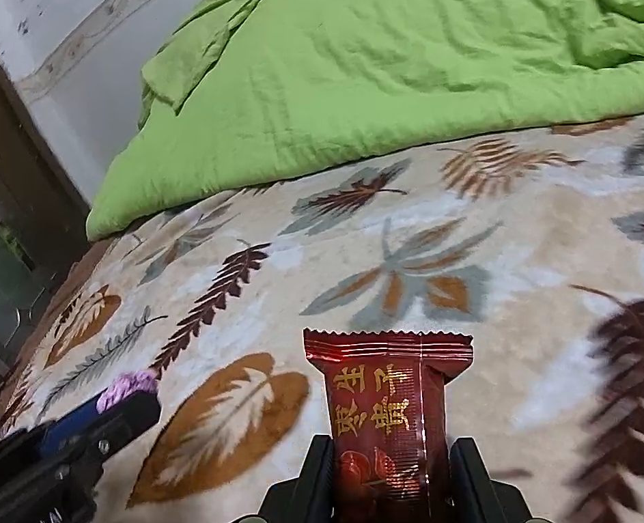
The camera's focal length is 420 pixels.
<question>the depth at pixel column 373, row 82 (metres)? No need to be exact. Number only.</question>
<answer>0.58</answer>
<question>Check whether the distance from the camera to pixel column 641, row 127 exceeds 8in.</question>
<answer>yes</answer>
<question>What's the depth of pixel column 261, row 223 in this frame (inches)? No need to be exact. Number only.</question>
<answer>21</answer>
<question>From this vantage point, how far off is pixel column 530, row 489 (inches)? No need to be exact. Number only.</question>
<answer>6</answer>
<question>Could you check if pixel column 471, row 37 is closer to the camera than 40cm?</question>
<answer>no</answer>
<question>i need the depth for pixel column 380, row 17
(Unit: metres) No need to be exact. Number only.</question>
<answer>0.58</answer>
